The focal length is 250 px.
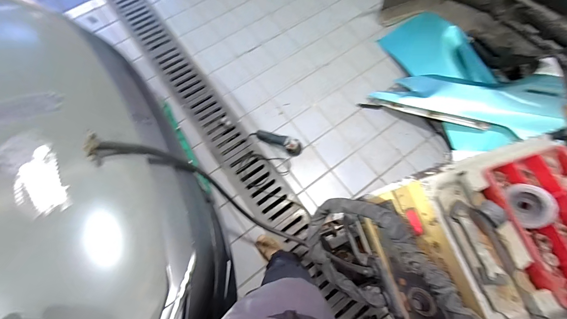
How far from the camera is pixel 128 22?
1.927 meters

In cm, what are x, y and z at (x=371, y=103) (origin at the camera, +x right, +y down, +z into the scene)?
(58.2, -36.9, 166.8)

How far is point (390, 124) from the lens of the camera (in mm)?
1596

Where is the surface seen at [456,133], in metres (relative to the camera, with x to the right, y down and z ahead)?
(1.036, -0.152, 1.515)

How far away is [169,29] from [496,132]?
88.85 inches

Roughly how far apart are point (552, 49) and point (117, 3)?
305.9 centimetres

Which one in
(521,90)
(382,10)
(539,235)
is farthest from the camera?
(382,10)

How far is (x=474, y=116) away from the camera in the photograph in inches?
56.33

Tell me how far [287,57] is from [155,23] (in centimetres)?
104.8

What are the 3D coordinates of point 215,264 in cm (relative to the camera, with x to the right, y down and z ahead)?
(-21.4, 33.2, 80.2)

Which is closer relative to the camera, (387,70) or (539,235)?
(539,235)

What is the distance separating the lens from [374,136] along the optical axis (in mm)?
1627

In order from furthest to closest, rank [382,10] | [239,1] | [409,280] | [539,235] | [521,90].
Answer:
1. [239,1]
2. [382,10]
3. [521,90]
4. [409,280]
5. [539,235]

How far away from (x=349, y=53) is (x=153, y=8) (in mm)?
1574

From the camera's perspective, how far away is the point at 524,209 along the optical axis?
1.809 ft

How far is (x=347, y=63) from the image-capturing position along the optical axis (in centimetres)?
180.2

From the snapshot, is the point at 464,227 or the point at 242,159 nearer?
the point at 464,227

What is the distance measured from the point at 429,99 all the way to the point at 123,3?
2314 mm

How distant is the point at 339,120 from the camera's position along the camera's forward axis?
5.500 feet

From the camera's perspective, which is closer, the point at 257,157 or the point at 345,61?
the point at 257,157

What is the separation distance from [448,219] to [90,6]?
261.0 cm

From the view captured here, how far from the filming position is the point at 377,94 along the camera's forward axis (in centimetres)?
164.9

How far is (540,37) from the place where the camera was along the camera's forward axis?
5.369 feet
